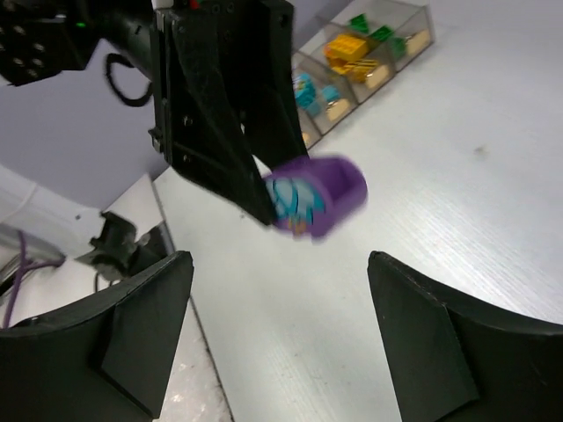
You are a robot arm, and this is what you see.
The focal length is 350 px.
axial distance tip to the purple lego: 38 millimetres
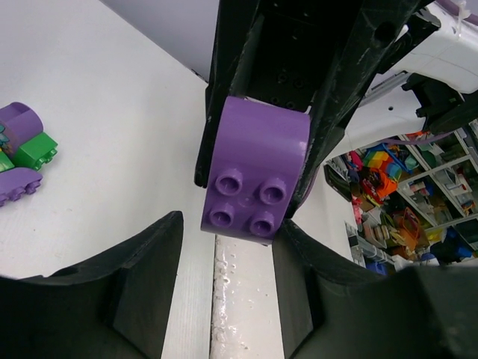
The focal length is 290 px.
axial distance tip to the green brick at (x=35, y=152): 122 millimetres
